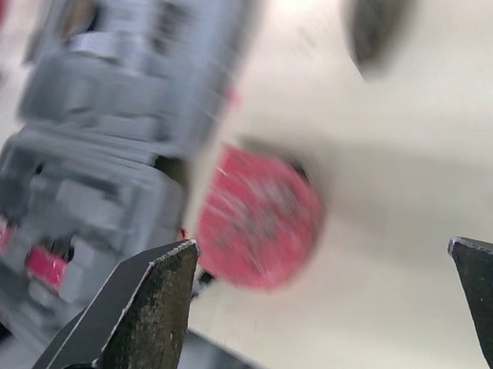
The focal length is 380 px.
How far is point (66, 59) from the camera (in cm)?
30.4
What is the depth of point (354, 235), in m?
0.162
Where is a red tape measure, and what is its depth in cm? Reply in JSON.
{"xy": [259, 229], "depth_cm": 17.1}
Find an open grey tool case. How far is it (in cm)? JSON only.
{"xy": [97, 144], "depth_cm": 25.1}
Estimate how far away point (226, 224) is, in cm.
17.9
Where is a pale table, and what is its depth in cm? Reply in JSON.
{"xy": [441, 133], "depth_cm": 15.2}
